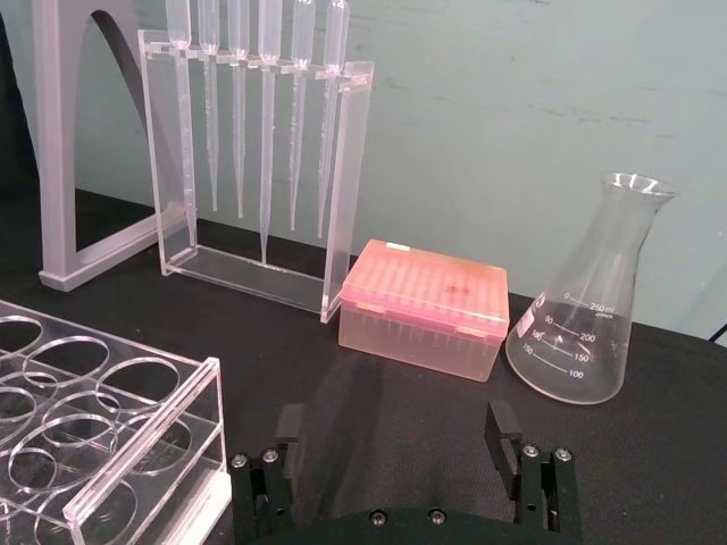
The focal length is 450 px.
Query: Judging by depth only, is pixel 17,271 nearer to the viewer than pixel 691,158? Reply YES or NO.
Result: YES
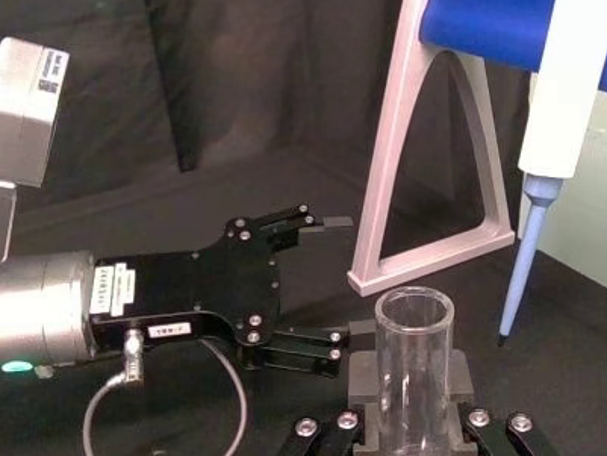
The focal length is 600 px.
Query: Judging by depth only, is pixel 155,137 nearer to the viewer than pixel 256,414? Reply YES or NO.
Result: NO
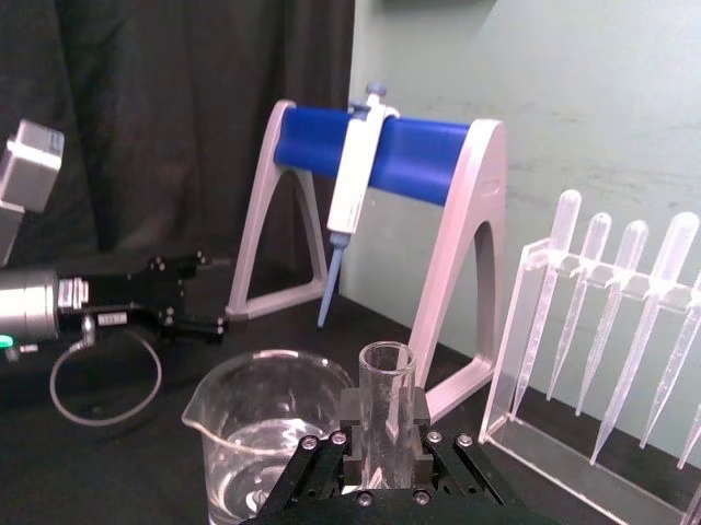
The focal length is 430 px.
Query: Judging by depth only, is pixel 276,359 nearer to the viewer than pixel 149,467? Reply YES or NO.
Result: YES
